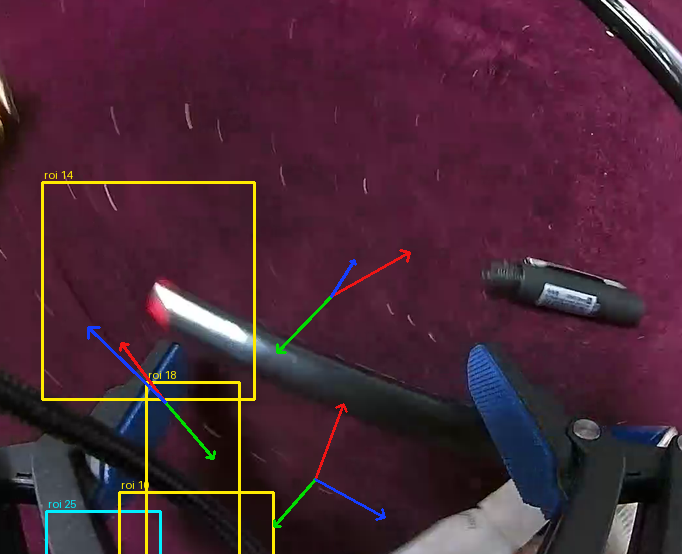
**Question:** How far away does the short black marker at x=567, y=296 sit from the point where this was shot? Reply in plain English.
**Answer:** The depth is 4.7 inches.

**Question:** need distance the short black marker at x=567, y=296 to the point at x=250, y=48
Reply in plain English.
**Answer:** Estimated: 6.3 inches.

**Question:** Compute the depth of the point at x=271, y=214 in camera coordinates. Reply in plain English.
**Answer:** Its depth is about 5.3 inches.

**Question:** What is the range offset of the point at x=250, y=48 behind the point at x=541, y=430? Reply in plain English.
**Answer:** Around 3.1 inches deeper.

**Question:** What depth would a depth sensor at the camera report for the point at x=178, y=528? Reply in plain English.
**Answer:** 4.2 inches.

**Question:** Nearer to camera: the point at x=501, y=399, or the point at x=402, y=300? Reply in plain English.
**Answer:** The point at x=501, y=399 is in front.

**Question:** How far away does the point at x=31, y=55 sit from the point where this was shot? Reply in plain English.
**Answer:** 6.1 inches.

